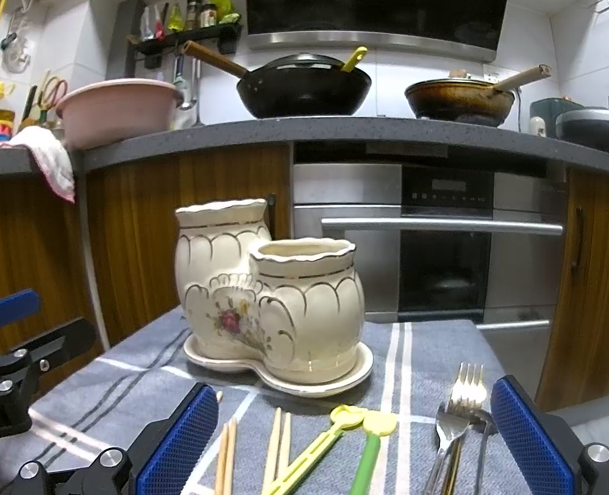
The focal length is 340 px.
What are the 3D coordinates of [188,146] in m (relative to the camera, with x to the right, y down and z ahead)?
(-0.218, -0.190, 0.590)

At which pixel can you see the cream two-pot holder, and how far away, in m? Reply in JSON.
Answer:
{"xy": [272, 304], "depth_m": 0.230}

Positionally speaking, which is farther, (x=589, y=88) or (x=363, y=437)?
(x=589, y=88)

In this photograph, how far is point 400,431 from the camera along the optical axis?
20.5 cm

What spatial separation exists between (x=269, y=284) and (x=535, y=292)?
65.4 cm

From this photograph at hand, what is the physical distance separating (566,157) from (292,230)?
0.588 meters

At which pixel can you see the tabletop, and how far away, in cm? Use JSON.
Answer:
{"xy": [410, 355], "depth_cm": 30.6}

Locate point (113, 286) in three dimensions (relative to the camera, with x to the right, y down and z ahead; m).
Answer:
(-0.430, 0.072, 0.678)

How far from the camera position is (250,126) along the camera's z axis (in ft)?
1.894

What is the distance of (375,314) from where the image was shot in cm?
64.8

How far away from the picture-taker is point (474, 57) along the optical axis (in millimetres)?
1018

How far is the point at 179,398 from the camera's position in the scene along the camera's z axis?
0.262 meters

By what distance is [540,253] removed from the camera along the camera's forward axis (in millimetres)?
603

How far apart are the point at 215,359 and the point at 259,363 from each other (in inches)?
1.72

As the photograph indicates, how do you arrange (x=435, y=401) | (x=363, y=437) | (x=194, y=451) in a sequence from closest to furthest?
(x=194, y=451) → (x=363, y=437) → (x=435, y=401)

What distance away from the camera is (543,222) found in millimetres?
573

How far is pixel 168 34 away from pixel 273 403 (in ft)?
4.071

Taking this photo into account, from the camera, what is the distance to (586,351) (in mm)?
632

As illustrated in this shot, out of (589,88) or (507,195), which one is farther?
(589,88)
